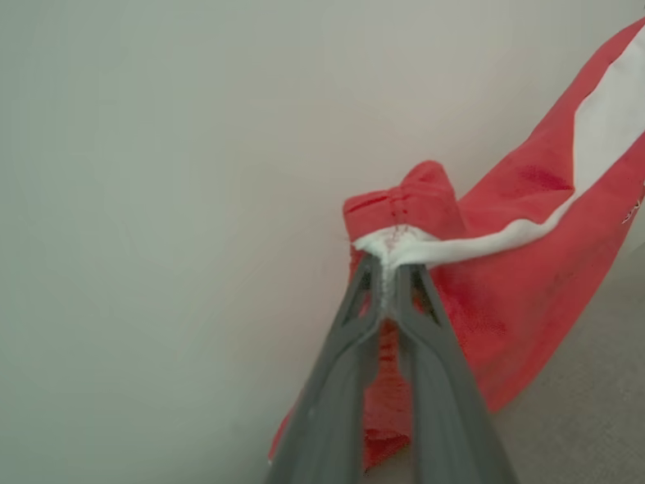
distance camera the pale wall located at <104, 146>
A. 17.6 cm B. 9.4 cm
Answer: A.
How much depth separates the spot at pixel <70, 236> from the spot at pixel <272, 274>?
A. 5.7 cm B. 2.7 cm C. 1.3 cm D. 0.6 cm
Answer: A.
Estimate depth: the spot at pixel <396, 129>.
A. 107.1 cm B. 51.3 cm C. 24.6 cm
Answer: C.
